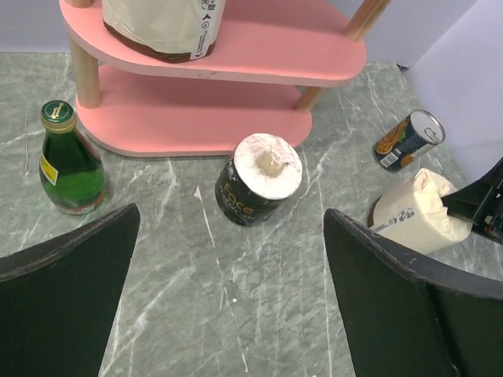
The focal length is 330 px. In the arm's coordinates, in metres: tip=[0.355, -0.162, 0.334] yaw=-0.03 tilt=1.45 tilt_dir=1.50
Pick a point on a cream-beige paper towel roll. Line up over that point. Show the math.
Cream-beige paper towel roll: pixel (410, 213)
Where the gripper would land: (156, 320)
Gap right in the picture ≈ 0.341 m
Gap up in the picture ≈ 0.156 m
Picture right, in the arm's axes = (cos(yaw), sin(yaw)) = (cos(-0.03), sin(-0.03)) = (1.000, -0.030)
Picture up, in the arm's axes = (-sin(yaw), cos(yaw)) = (0.030, 1.000)
Move = gap right × picture right + gap up × picture up = 0.341 × (1.000, -0.030) + 0.156 × (0.030, 1.000) = (0.346, 0.146) m
Goal = tip + move = (0.355, -0.162) + (0.346, 0.146) = (0.701, -0.016) m
Length of the move = √(0.346² + 0.146²) = 0.376 m
Lined up before the move (within 0.02 m)? 0.376 ≥ 0.02, so no
